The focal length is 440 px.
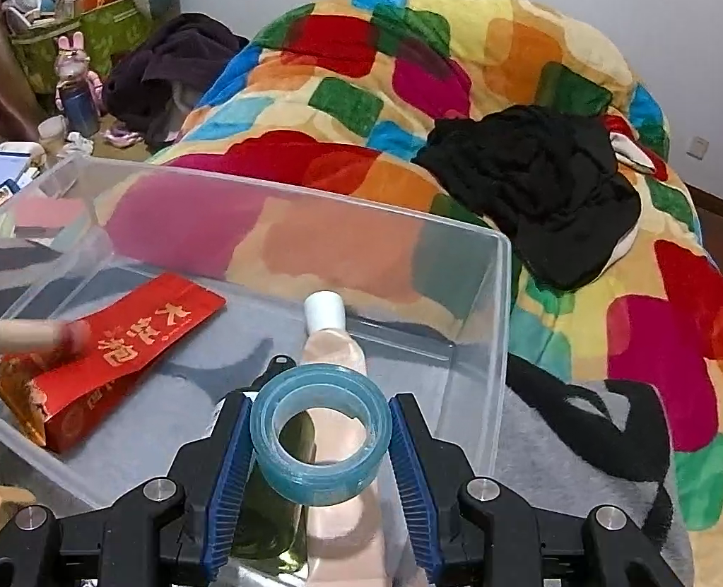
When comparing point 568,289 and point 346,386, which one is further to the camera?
point 568,289

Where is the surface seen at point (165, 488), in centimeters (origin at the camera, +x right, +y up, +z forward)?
(-3.7, -3.7, 7.1)

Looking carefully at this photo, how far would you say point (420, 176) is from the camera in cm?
45.6

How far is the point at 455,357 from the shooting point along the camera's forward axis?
0.694 feet

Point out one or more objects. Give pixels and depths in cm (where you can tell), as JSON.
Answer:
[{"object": "clear plastic bin", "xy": [495, 326]}, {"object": "blue tape roll", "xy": [321, 432], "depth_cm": 16.8}, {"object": "pale pink stick", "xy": [35, 337], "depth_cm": 15.5}, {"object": "red envelope pack", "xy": [141, 340], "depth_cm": 20.3}, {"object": "white cap", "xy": [324, 311], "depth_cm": 21.3}]

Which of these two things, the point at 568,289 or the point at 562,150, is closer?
the point at 568,289

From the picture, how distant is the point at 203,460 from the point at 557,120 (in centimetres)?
66.9

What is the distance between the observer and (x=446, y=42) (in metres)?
0.650

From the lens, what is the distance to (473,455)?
0.119 m

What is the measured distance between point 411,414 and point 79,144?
1043mm

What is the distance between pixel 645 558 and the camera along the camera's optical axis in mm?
54

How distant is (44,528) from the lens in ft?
0.178

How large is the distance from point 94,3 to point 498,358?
177.9cm

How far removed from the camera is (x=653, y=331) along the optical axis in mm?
377

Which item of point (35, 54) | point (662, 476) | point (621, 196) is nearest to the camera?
point (662, 476)

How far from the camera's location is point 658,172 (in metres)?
0.575

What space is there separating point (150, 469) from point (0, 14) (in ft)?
6.743

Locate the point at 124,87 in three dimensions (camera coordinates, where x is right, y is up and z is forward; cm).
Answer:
(-49.5, 44.8, 75.8)
